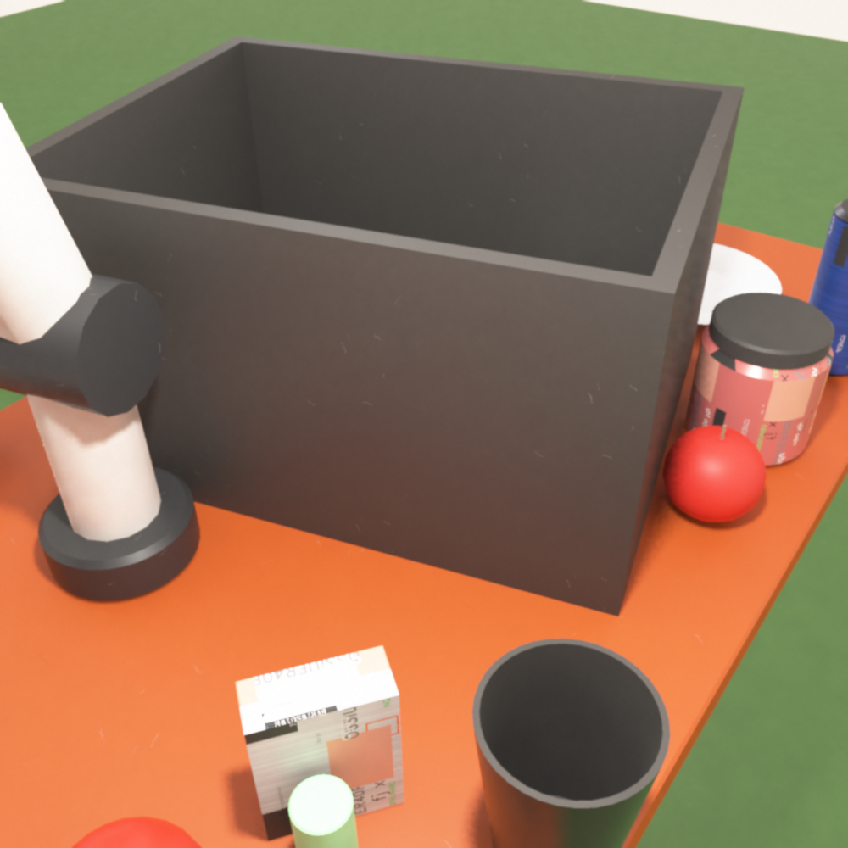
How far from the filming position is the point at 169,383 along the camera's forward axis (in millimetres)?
576

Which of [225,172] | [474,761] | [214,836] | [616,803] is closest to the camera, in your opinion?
[616,803]

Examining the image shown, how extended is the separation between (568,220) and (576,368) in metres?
0.302

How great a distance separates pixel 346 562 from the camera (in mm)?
590

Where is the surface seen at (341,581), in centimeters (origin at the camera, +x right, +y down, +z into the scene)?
(-5.2, 9.8, 57.8)

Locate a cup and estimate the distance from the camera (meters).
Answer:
[566, 744], 0.438 meters

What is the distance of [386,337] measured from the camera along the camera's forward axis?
49.2 cm

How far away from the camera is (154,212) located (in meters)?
0.499

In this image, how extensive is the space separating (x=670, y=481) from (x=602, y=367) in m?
0.175

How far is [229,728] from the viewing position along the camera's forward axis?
496 millimetres

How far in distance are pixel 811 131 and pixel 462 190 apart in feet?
10.446

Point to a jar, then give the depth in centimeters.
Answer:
[762,371], 60.9 centimeters

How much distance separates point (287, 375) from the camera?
53.4 cm

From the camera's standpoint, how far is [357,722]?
1.343ft

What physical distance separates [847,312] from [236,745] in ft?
1.764

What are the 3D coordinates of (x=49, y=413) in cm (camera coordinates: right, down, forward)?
(-20.3, -0.6, 50.1)

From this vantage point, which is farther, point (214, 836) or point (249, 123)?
point (249, 123)

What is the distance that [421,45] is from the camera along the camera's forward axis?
4390mm

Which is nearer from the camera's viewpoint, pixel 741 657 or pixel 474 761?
pixel 474 761
